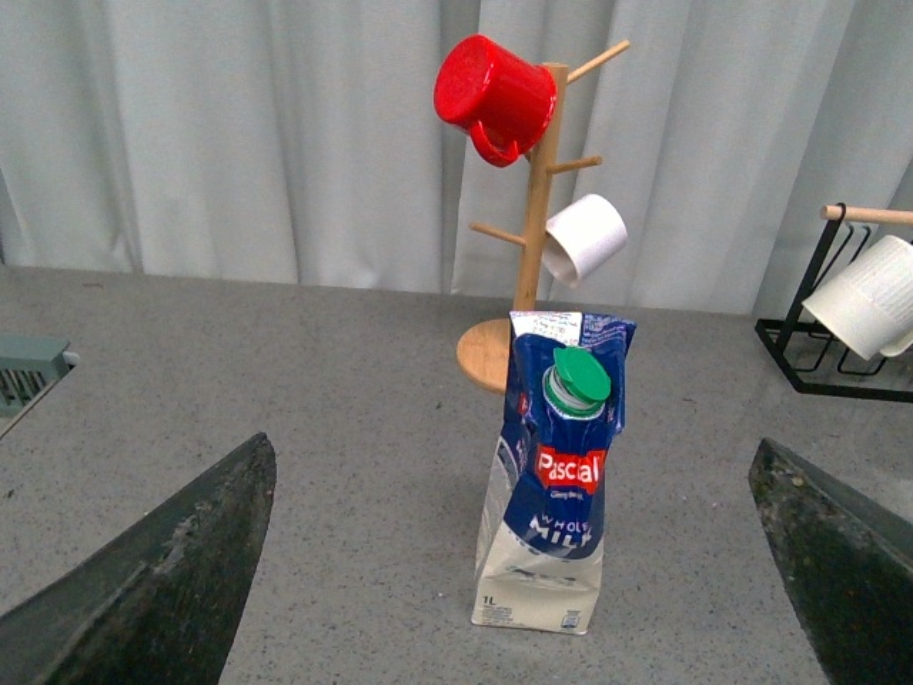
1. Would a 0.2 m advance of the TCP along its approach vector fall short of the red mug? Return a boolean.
true
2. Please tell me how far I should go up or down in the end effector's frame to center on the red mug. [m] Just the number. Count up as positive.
+0.021
